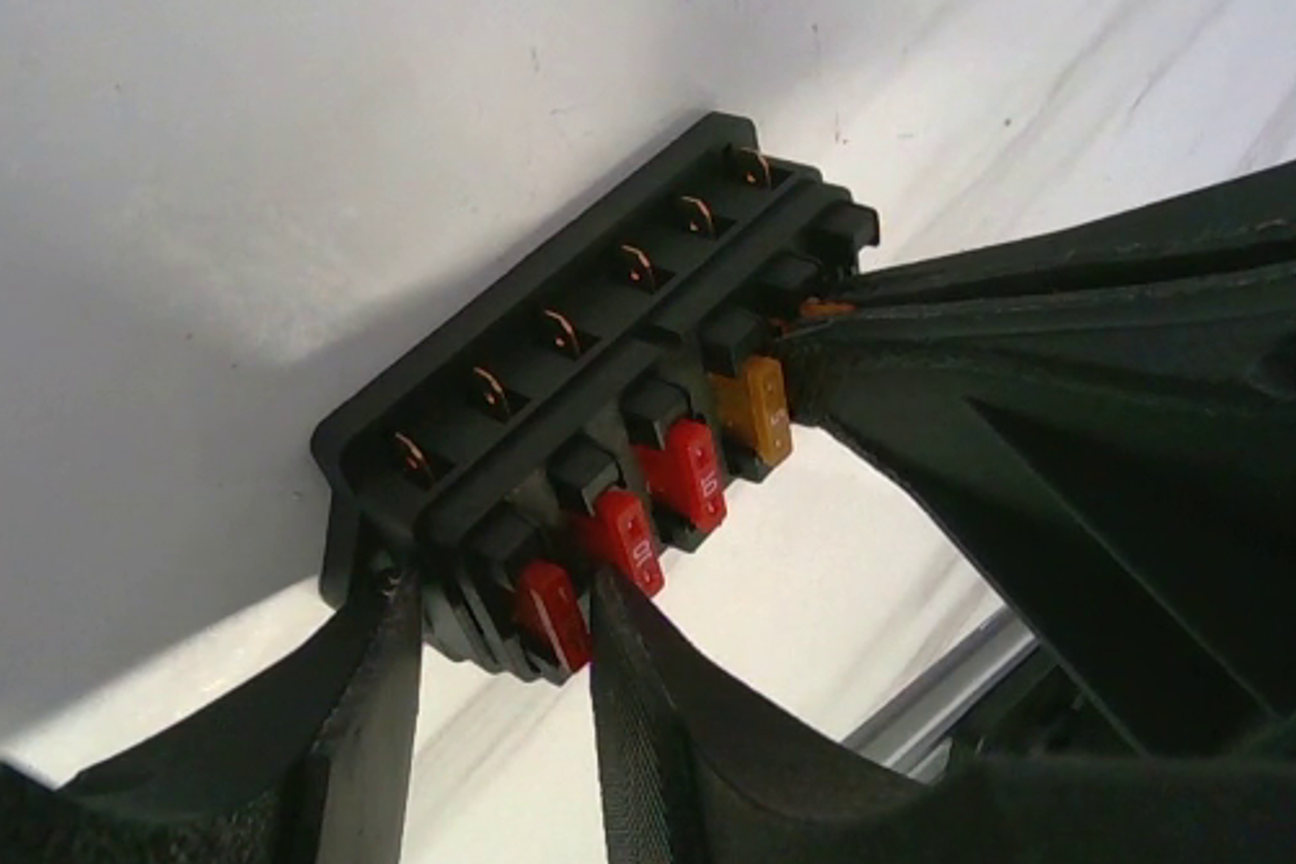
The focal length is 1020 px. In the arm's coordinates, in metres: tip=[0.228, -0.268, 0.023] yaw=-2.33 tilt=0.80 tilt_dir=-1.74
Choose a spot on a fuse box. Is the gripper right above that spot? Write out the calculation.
Fuse box: pixel (583, 386)
Where the gripper would land: (462, 576)
Gap right in the image ~ 0.018 m
Gap up in the image ~ 0.027 m
Image right, in the arm's axes = (cos(yaw), sin(yaw)) = (cos(-2.33), sin(-2.33)) = (-0.688, -0.725)
Image up, in the arm's axes = (-sin(yaw), cos(yaw)) = (0.725, -0.688)
Move = gap right * image right + gap up * image up = 0.018 * (-0.688, -0.725) + 0.027 * (0.725, -0.688) = (0.007, -0.032) m
Goal = tip + move = (0.228, -0.268) + (0.007, -0.032) = (0.235, -0.300) m
Length of the move = sqrt(0.007**2 + (-0.032)**2) = 0.033 m
Lined up (within 0.02 m)? 0.033 >= 0.02, so no
